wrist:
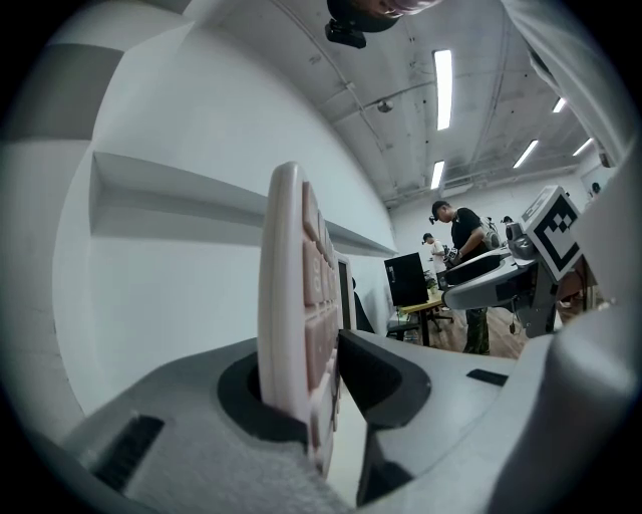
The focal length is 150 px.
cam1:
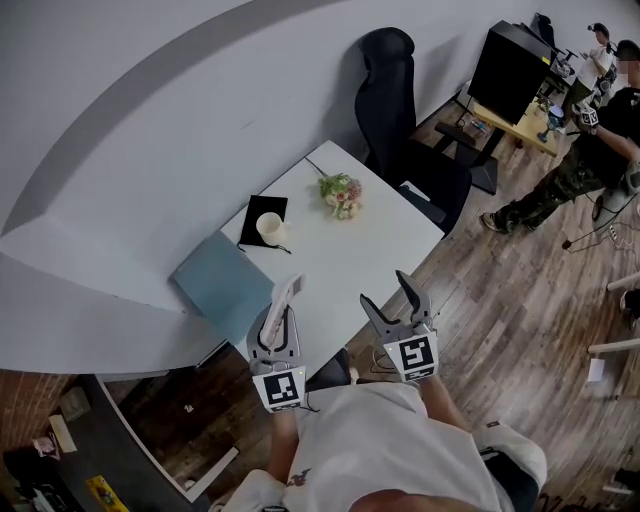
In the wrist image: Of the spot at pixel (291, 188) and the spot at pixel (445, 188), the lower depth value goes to the spot at pixel (291, 188).
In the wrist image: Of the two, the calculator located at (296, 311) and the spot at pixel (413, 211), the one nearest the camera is the calculator located at (296, 311).
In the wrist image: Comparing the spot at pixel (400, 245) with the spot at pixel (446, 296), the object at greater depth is the spot at pixel (400, 245).
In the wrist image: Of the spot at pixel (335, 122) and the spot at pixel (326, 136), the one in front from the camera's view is the spot at pixel (326, 136).
